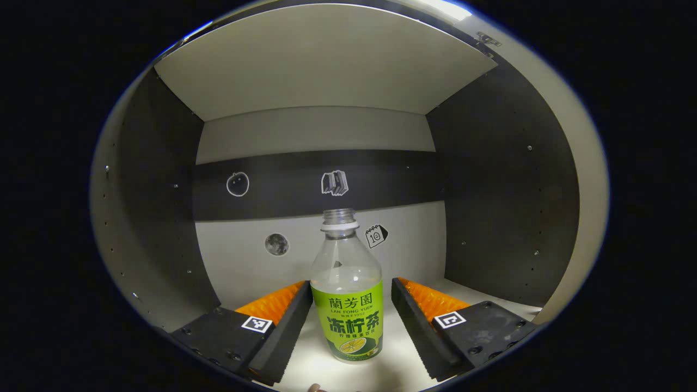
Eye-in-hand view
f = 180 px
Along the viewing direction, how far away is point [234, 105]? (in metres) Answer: 0.225 m
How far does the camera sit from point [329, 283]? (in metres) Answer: 0.111 m
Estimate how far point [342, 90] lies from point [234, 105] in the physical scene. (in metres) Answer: 0.199 m
